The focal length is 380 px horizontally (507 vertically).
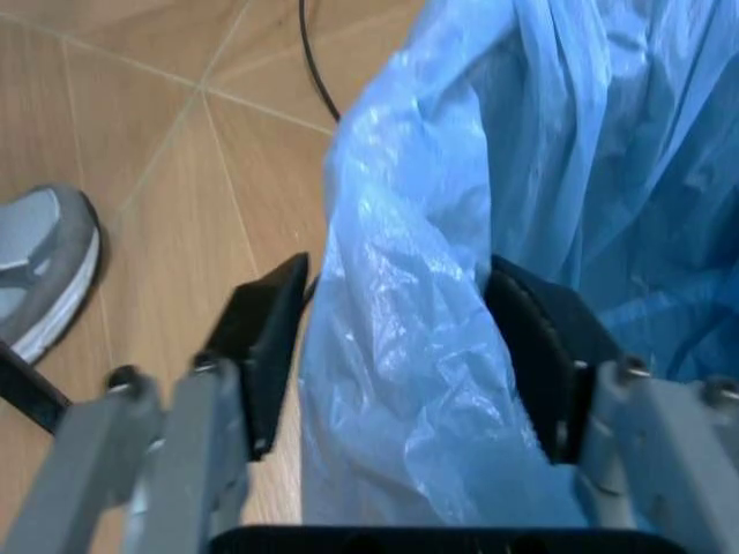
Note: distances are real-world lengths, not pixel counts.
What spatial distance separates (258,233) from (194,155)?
113mm

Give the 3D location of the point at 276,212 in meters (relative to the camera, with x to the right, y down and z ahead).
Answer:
(-0.096, -0.053, 0.391)

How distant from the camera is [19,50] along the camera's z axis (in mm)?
472

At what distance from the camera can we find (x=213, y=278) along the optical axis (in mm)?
362

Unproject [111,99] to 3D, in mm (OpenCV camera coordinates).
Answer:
(-310, -164, 445)

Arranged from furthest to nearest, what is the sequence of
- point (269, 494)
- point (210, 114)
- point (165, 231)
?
point (210, 114)
point (165, 231)
point (269, 494)

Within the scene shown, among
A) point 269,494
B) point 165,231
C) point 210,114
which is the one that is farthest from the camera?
point 210,114

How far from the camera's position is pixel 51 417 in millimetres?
267

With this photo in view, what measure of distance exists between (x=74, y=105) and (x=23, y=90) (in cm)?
6.9

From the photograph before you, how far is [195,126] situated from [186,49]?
0.11 meters

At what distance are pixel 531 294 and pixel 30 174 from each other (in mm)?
516

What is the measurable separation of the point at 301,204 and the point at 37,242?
0.750 feet

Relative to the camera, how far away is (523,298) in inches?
4.15

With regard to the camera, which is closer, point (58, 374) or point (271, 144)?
point (58, 374)

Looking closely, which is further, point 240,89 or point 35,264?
point 240,89

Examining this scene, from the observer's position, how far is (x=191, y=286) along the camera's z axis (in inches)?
14.08

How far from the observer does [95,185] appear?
1.307ft

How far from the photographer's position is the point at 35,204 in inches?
12.87

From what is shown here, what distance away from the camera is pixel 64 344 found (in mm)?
335

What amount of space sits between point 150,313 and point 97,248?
0.07 metres

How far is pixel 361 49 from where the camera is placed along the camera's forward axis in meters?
0.48

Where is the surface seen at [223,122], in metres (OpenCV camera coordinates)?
(-0.170, -0.139, 0.434)

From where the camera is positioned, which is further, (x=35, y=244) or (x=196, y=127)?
(x=196, y=127)
